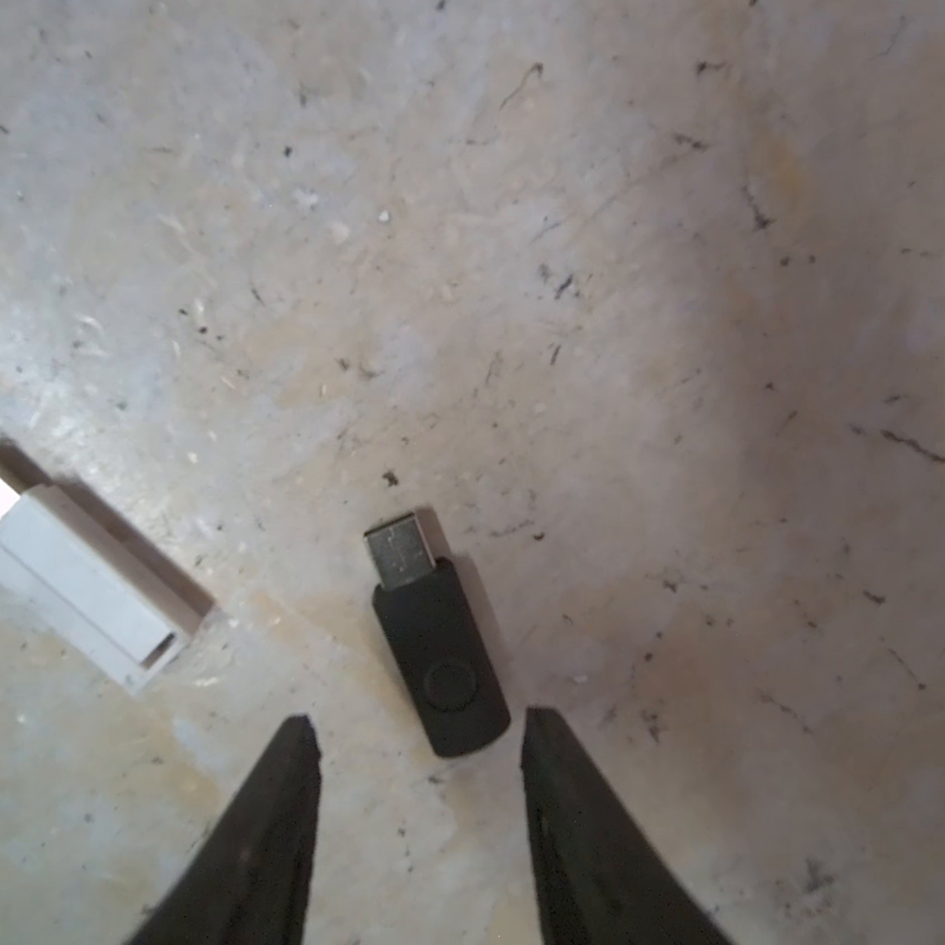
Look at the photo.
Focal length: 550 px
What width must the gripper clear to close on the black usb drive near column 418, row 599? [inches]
0.7in

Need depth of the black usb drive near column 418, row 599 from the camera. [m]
0.115m

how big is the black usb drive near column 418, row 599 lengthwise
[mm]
51mm

